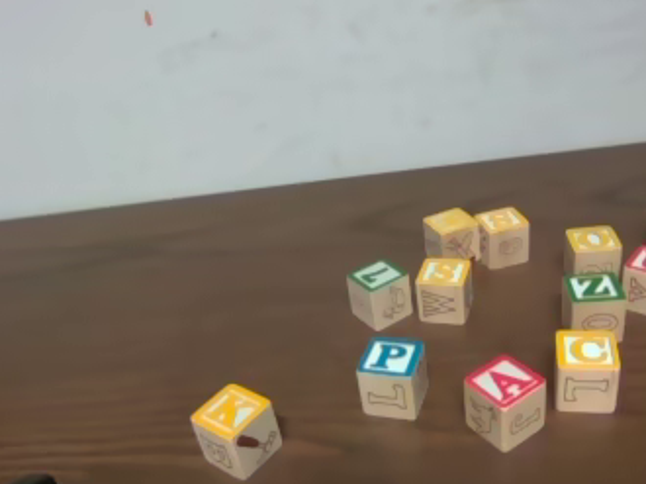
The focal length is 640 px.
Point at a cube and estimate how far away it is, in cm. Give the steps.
Pixel: (231, 422)
Opposite edges: (212, 399), (264, 461)
Size in the image = √((264 − 212)² + (461 − 399)²) = 81 px
Actual size ≈ 4.0 cm
Depth = focal length × actual size ÷ size in the image = 640 × 4.0 ÷ 81 = 31.6 cm
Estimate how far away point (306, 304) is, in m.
0.444
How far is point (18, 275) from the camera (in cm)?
54.1
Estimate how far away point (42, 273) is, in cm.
53.8
